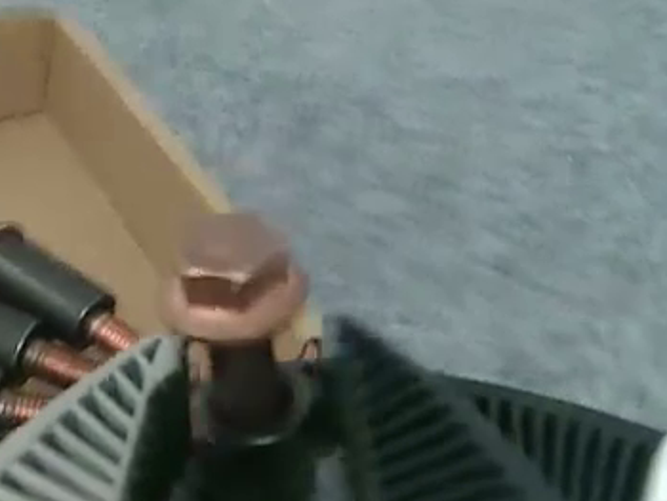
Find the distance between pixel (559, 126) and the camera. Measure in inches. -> 15.9 in
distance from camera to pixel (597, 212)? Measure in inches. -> 14.1 in
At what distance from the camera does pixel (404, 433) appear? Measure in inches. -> 4.1 in
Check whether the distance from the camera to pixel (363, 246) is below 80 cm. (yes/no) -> Yes
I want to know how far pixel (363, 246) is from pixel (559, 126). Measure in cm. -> 13.8 cm
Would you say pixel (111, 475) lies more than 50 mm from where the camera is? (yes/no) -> Yes
